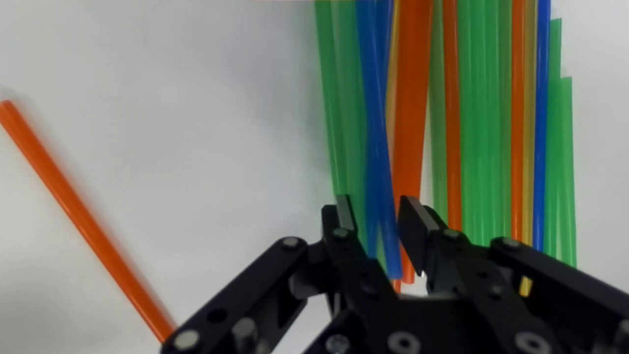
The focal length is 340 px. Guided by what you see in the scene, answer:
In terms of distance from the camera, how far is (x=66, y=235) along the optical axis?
166mm

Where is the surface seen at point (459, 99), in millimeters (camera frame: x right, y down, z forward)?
(81, -42, 181)

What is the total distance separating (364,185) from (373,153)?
1.7cm

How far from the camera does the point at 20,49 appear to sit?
0.472 ft

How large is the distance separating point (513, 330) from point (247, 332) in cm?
6.1

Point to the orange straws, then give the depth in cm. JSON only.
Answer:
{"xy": [412, 98], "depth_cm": 16.8}

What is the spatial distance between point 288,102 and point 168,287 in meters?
0.119

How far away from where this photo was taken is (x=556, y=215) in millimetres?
219

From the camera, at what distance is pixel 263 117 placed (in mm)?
171

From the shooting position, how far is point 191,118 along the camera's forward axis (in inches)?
6.46

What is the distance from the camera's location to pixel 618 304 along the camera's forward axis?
0.089m

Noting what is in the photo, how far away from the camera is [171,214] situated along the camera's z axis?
17.4cm

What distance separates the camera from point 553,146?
8.01 inches

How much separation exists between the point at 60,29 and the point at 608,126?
0.303m

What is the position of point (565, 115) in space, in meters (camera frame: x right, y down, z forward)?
(0.151, -0.036, 0.198)

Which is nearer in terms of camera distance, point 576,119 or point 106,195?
point 106,195

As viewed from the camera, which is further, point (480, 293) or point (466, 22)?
point (466, 22)

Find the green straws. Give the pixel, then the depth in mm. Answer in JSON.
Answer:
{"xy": [351, 123], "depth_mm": 162}

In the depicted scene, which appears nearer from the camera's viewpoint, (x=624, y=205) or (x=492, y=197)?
(x=492, y=197)
